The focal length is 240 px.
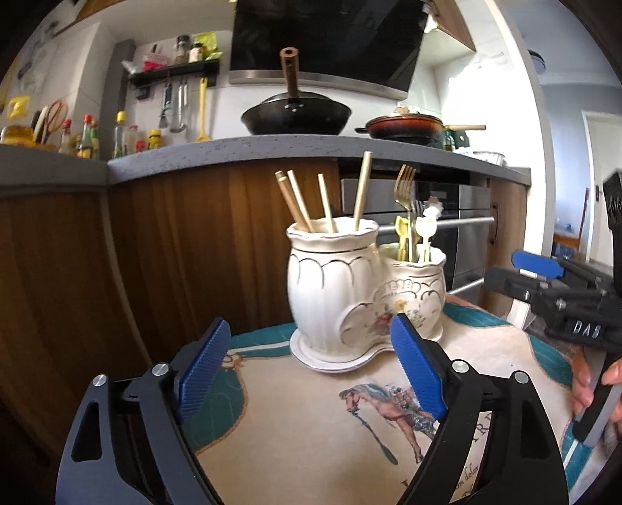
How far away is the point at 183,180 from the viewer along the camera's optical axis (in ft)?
1.197

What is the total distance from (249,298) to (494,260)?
865 mm

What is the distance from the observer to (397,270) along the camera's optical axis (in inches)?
8.56

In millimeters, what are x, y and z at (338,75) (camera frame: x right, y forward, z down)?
(125, 853, -822)

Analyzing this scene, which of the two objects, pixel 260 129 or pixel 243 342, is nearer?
pixel 243 342

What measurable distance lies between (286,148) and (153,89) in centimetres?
84.8

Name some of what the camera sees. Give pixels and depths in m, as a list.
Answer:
- red pan [404, 126]: 0.707 m
- black wok [296, 116]: 0.572 m
- cloth [311, 427]: 0.166 m
- grey counter [233, 151]: 0.358 m
- shorter pot [420, 287]: 0.211 m

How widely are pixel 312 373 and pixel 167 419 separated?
0.210 meters

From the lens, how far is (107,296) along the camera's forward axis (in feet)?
1.000

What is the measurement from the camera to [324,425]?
0.168 m

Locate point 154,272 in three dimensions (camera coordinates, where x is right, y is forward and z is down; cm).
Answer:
(-29.7, 38.4, 3.0)

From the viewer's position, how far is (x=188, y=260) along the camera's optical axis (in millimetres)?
402

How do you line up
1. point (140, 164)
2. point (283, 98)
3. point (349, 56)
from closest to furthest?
point (140, 164), point (283, 98), point (349, 56)

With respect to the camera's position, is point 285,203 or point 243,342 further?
point 285,203

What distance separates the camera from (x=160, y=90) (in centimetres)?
65.9

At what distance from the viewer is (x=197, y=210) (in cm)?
38.8

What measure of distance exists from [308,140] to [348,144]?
81mm

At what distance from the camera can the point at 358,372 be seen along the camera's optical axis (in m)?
0.230
